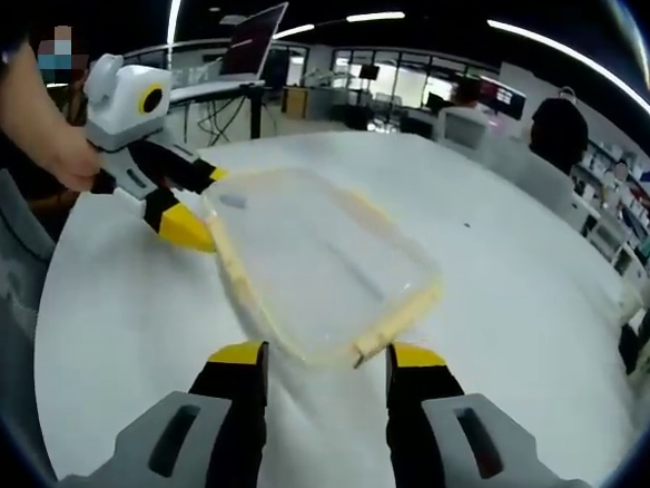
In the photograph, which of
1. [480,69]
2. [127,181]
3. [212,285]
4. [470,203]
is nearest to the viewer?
[127,181]

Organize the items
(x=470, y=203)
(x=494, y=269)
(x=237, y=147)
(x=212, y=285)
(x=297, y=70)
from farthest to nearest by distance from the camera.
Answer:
(x=297, y=70)
(x=237, y=147)
(x=470, y=203)
(x=494, y=269)
(x=212, y=285)

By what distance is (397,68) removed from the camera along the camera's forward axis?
426.0cm

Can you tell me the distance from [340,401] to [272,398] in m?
0.043

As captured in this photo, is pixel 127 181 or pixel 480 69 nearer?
pixel 127 181

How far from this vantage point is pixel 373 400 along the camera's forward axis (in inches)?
5.04

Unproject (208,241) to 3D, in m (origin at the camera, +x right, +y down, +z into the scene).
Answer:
(-0.084, -0.002, 0.156)

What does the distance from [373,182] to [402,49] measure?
19.867 ft

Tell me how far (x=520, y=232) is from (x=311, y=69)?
6114mm

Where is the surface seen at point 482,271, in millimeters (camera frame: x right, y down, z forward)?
(191, 34, 239)

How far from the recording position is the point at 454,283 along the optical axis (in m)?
0.219

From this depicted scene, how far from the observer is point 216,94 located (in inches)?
16.86

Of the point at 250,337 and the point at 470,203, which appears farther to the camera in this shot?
the point at 470,203

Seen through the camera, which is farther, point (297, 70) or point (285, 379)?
point (297, 70)

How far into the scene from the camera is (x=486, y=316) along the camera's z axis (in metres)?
0.187

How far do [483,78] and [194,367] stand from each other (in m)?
3.360

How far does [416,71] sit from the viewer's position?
413.7 cm

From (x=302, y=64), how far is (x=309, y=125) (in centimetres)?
217.2

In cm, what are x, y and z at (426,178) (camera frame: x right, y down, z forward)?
(21.8, -13.9, 45.8)

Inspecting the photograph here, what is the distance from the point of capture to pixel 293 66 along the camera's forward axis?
4.493 meters

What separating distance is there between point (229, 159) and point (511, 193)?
761 millimetres

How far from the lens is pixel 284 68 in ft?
14.572

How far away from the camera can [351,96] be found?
4517 mm
